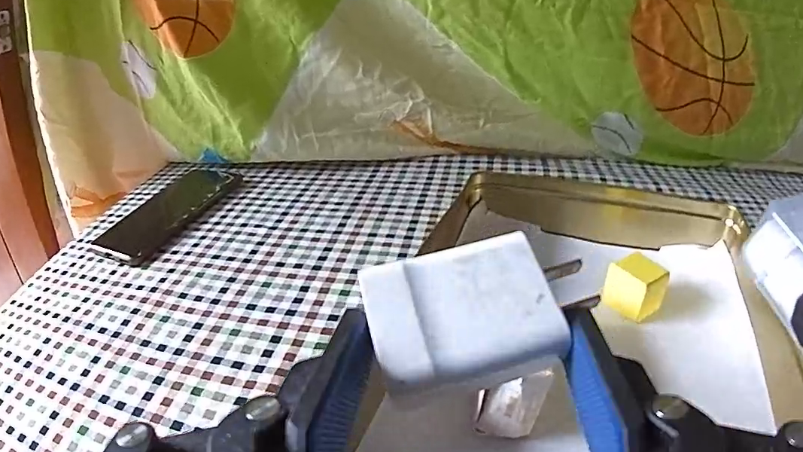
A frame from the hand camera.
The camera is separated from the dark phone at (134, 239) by 31 cm.
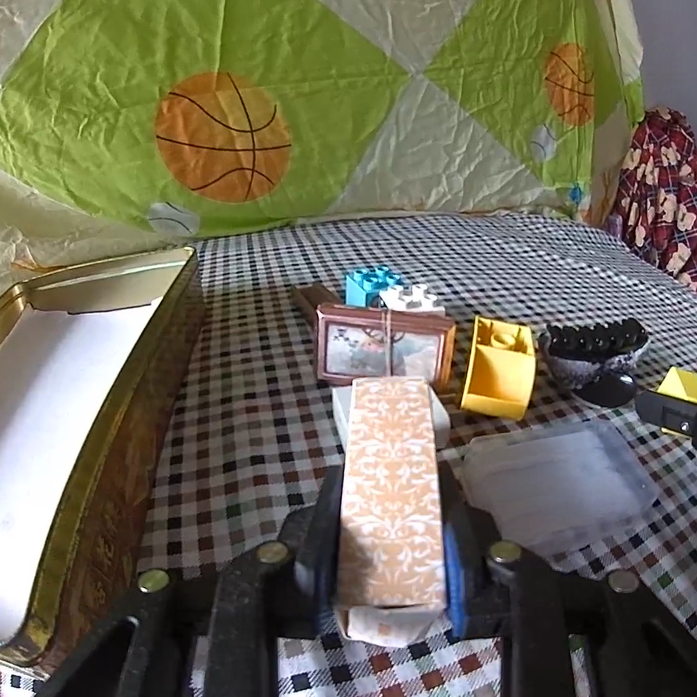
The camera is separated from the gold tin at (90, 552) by 9 cm.
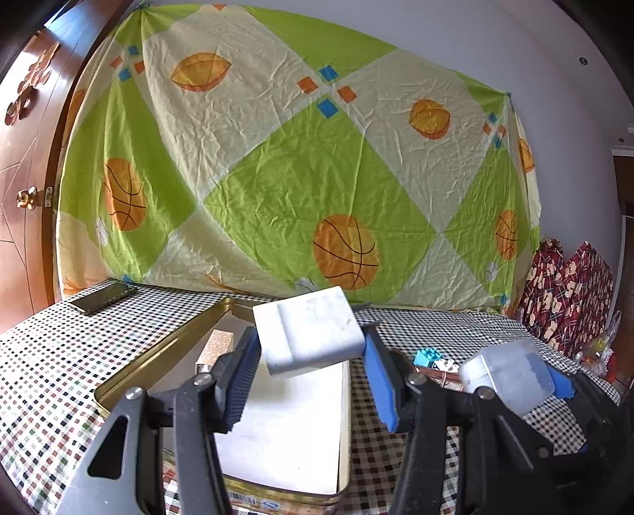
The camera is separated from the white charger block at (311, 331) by 11 cm.
